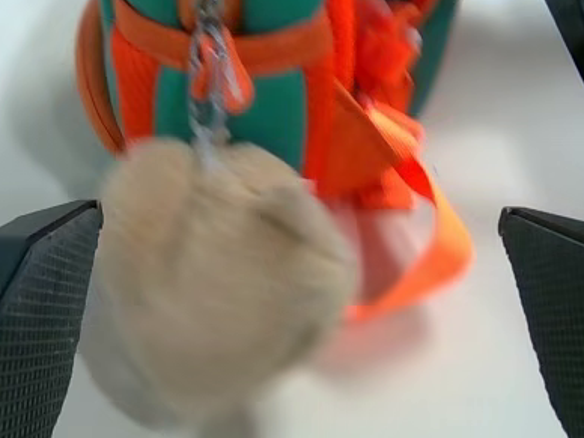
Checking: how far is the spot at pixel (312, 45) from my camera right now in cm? The camera is 17.0 cm from the spot at pixel (312, 45).
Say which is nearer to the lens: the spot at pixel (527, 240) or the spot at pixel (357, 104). I'd say the spot at pixel (527, 240).
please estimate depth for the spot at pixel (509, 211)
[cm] The depth is 11.0 cm.
